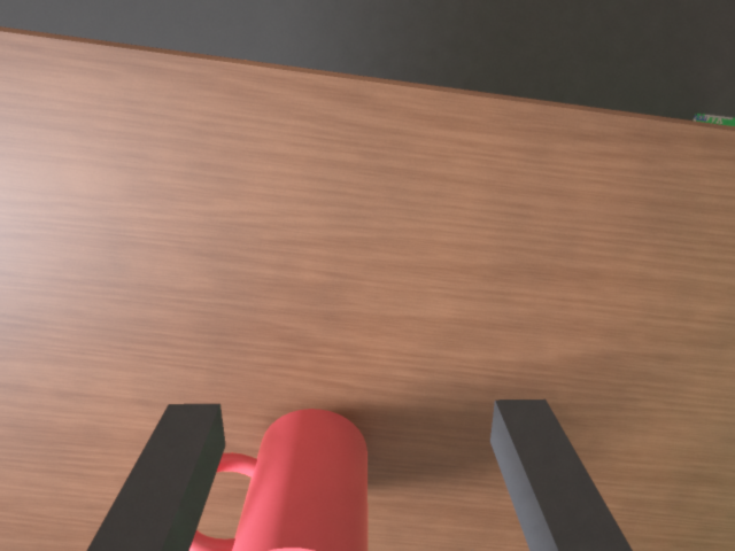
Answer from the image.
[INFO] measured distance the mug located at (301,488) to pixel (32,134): 21.5 cm
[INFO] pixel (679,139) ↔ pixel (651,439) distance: 18.2 cm
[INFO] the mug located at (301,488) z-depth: 25.0 cm
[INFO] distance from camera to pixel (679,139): 25.3 cm
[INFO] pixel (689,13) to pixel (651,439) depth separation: 46.6 cm
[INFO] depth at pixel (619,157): 25.6 cm
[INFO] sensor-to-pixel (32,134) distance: 25.0 cm
